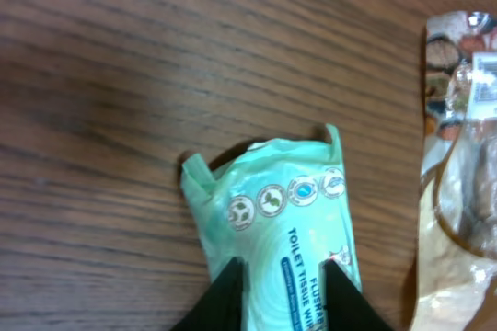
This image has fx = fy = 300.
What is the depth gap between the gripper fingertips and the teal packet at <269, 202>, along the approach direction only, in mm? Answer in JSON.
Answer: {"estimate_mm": 27}
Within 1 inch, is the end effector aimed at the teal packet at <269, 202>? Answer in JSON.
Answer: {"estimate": true}
